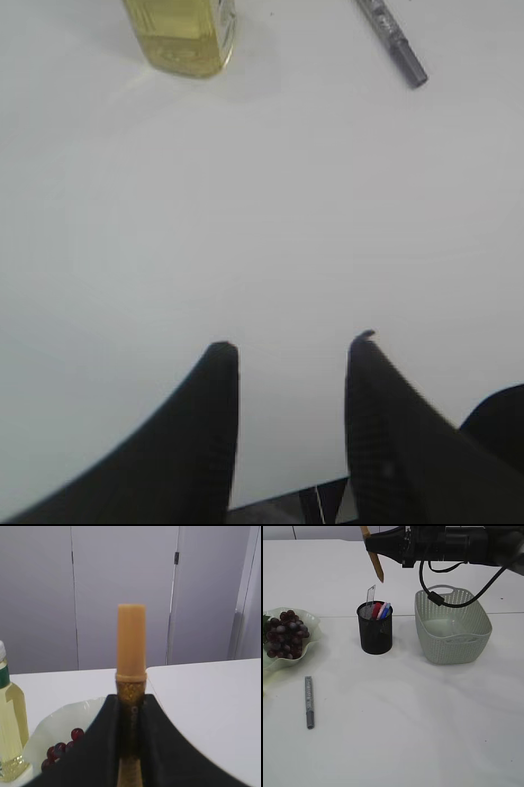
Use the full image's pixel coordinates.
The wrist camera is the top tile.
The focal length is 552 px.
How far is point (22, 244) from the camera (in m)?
0.358
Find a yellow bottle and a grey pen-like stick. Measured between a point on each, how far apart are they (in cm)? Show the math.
Yellow bottle: pixel (177, 23), depth ≈ 32.8 cm
Grey pen-like stick: pixel (388, 35), depth ≈ 38.5 cm
Gap in the image plane ≈ 13.6 cm
Depth gap = 38.5 − 32.8 = 5.7 cm
Straight-line distance = √(gap in the image plane² + depth gap²) = √(13.6² + 5.7²) = 14.7 cm
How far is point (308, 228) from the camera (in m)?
0.365
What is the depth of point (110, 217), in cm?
36.3
